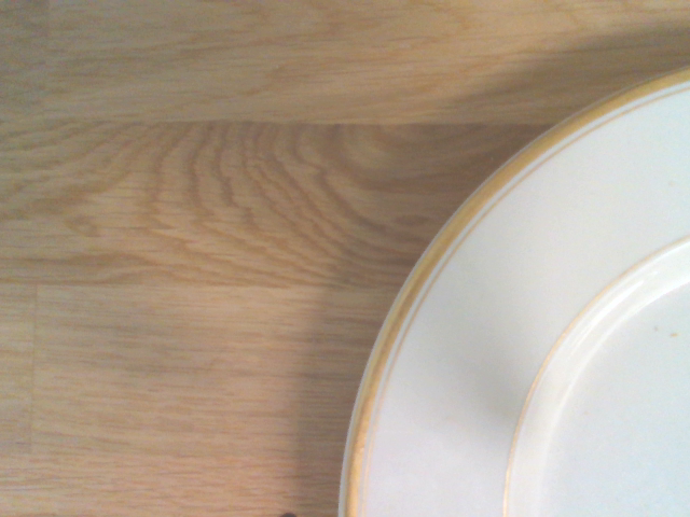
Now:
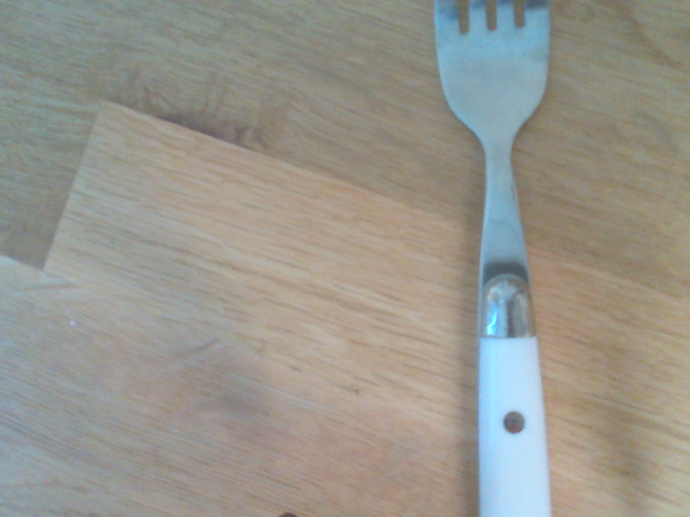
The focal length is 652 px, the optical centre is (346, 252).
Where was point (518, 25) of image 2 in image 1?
out of view
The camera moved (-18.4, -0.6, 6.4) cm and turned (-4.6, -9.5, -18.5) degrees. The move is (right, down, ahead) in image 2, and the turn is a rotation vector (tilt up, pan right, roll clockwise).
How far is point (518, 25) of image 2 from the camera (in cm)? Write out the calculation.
In image 1: out of view, so can't triangulate
Depth ≈ 15.8 cm
